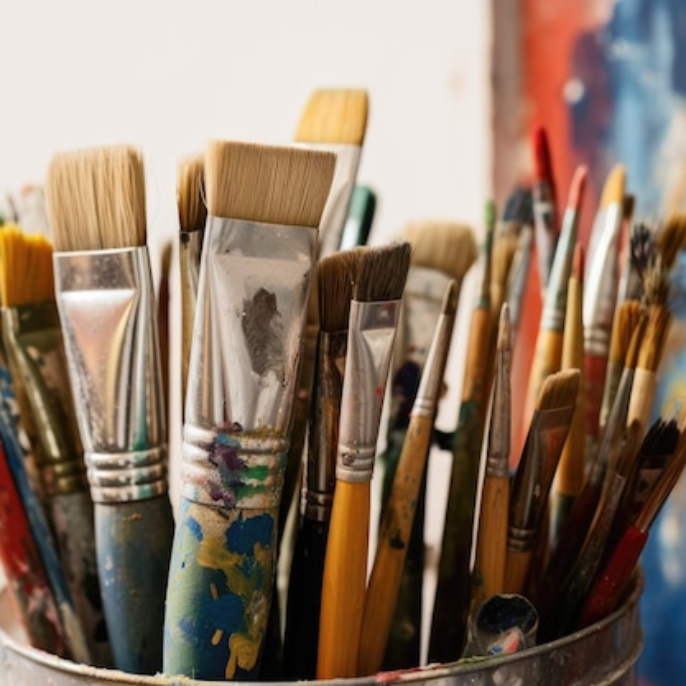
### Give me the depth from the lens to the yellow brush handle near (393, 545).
I'd estimate 377 mm.

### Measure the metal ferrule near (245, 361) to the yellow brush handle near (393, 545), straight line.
I get 58 mm.

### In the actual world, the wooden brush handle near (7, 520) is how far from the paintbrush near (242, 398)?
About 75 mm, straight-line.

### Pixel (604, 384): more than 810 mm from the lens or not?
nope

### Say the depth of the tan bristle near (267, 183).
Maybe 350 mm.

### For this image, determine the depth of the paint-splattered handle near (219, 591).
The depth is 354 mm.

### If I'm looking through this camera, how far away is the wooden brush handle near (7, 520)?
Somewhere near 397 mm.

